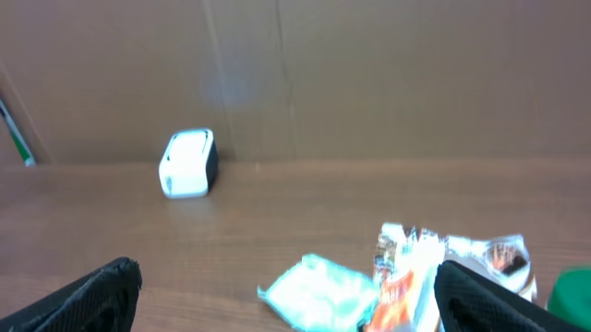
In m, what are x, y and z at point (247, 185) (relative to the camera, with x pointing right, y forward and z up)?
(-0.086, 0.575, -0.040)

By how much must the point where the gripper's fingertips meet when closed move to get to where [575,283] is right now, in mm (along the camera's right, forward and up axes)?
(191, 106, -45)

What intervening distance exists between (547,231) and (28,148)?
127.1 cm

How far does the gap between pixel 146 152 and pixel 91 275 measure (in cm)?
78.1

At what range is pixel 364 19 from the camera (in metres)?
0.52

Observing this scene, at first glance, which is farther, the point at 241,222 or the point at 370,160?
the point at 370,160

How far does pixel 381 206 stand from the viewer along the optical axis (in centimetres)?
45.9

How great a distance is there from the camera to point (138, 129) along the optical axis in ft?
2.48

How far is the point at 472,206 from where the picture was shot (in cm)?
43.1

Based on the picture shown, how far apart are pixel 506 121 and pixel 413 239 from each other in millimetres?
352

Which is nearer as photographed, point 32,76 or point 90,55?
point 90,55

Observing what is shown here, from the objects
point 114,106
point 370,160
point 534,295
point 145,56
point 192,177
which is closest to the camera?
point 534,295

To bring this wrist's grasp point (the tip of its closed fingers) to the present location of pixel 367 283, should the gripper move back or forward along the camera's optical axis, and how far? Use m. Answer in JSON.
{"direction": "forward", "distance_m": 0.185}

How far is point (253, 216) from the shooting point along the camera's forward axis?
0.48m

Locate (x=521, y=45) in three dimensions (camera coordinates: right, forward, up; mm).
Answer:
(371, 482, 194)

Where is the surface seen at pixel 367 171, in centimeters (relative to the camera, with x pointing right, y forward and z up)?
(14.1, 56.8, -1.4)

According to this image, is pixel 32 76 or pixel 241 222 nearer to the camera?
pixel 241 222

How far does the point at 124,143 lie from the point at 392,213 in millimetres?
700

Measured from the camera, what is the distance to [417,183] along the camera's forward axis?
1.661 feet

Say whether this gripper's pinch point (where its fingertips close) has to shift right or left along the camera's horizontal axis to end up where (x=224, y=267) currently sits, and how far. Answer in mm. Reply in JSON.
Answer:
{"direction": "left", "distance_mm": 85}

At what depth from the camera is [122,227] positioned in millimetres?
493

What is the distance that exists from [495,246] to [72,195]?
2.482 feet

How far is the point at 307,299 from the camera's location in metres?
0.29

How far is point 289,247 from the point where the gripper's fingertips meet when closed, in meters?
0.31

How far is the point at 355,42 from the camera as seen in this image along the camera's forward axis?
1.781 feet

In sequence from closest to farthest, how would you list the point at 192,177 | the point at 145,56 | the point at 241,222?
the point at 241,222
the point at 192,177
the point at 145,56

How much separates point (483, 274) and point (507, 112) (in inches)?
14.47
